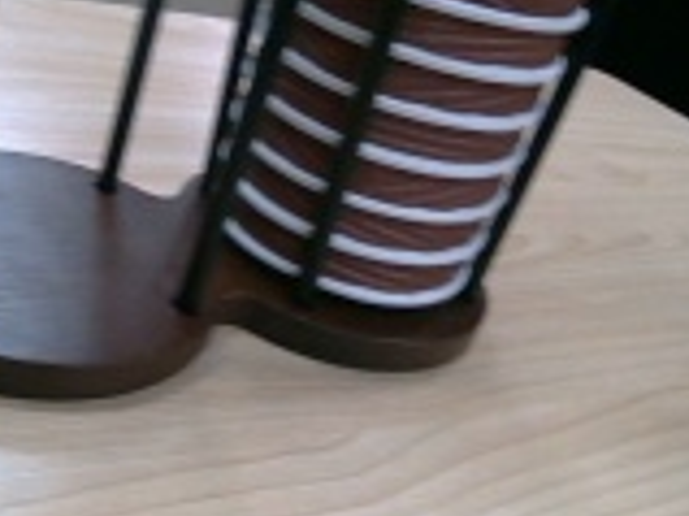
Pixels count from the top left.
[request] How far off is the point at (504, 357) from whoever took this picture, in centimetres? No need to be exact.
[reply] About 31 centimetres
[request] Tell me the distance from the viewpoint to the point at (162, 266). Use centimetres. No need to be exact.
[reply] About 27 centimetres
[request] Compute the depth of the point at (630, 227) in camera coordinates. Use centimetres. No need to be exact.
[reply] About 47 centimetres
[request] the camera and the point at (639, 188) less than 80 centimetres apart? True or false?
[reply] True
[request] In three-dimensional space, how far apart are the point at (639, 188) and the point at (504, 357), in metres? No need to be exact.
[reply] About 0.25 metres
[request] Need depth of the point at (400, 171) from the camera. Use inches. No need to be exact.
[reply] About 10 inches
